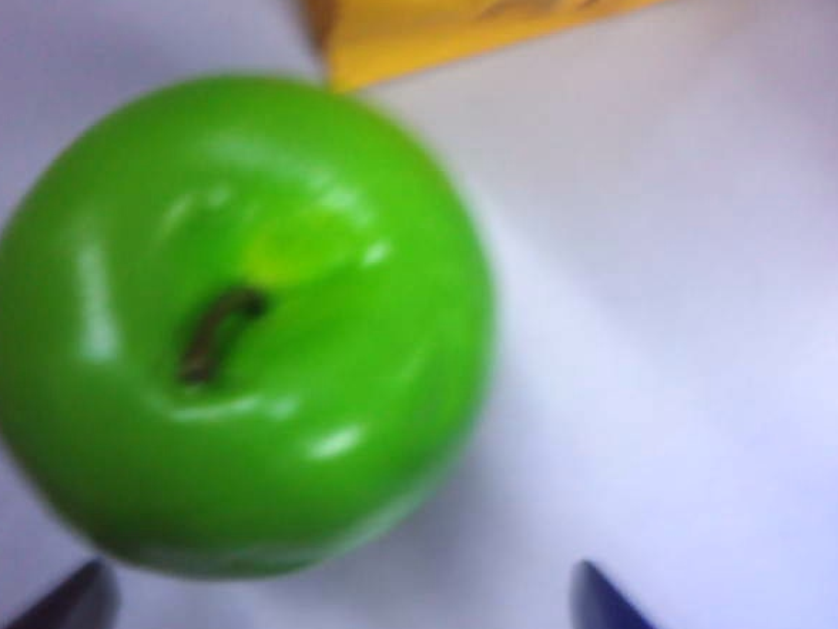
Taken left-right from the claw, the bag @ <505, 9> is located 1.3 inches right.
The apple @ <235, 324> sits 1.5 inches from the gripper's fingertips.
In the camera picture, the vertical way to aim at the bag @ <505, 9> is up.
